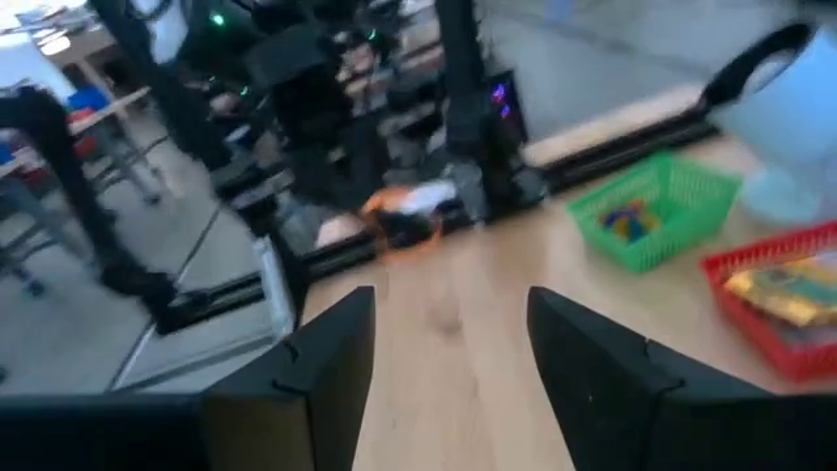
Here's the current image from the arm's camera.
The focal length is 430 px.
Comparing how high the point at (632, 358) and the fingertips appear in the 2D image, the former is lower.
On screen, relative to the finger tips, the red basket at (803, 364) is lower.
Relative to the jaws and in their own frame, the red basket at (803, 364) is 0.28 m right, 0.15 m down and 0.16 m forward.
